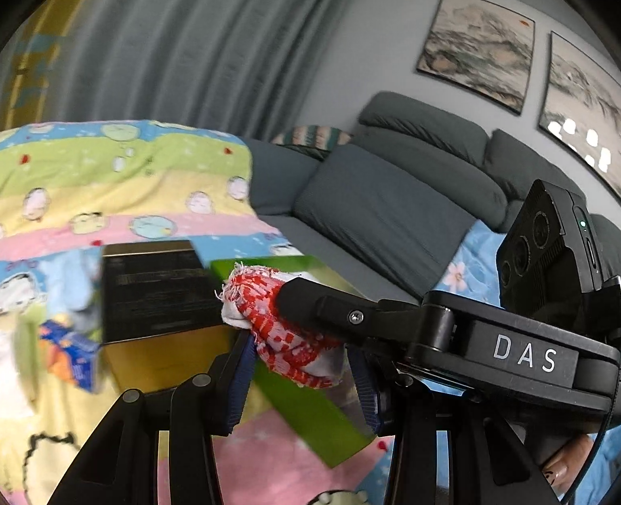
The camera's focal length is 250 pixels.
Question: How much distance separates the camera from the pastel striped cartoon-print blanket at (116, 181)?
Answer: 423 mm

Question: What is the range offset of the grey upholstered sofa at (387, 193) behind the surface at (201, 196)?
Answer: 172 mm

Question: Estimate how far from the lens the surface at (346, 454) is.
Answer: 158 mm

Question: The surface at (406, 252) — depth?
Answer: 685 mm

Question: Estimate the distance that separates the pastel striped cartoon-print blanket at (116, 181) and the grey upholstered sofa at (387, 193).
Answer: 766 mm

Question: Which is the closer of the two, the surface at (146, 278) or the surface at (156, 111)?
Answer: the surface at (146, 278)

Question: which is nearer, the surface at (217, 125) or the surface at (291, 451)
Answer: the surface at (291, 451)

